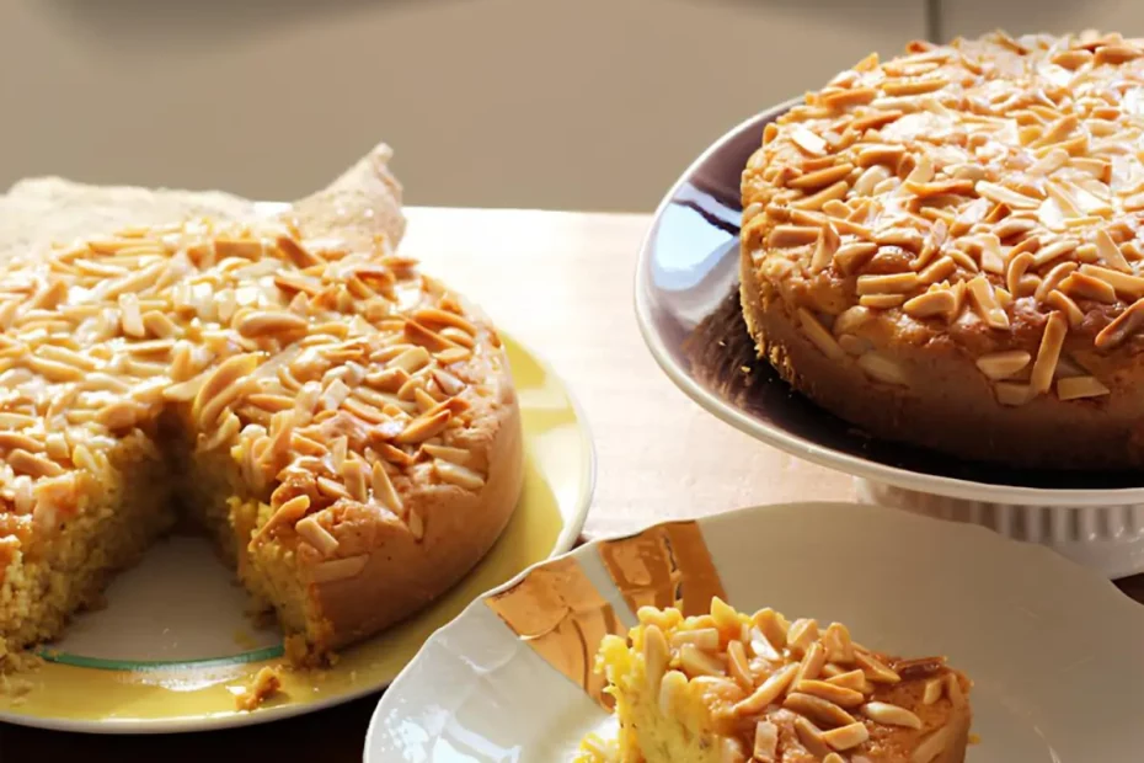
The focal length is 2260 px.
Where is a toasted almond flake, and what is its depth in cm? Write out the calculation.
Position in the image: (1048, 353)
Endpoints: (1036, 394), (1059, 313)
Size in pixels = √((1059 - 1036)² + (394 - 313)²) = 84 px
Real size ≈ 2.1 cm
Distance = focal length · real size / size in pixels = 2260 · 2.1 / 84 = 56.5 cm
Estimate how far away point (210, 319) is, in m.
0.72
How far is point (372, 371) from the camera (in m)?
0.69
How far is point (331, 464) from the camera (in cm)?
65.7
